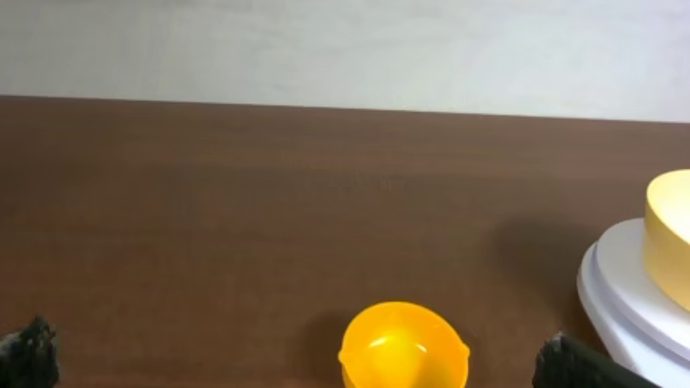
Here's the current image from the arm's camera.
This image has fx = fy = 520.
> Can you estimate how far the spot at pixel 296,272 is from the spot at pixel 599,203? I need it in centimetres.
~28.4 centimetres
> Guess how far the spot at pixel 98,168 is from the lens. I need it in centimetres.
~47.1 centimetres
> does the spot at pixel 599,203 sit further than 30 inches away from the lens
no
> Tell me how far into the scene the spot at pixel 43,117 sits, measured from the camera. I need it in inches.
~21.8 inches
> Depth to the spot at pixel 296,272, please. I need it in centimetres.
~37.0 centimetres
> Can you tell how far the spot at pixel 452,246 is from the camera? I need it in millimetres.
~406 millimetres
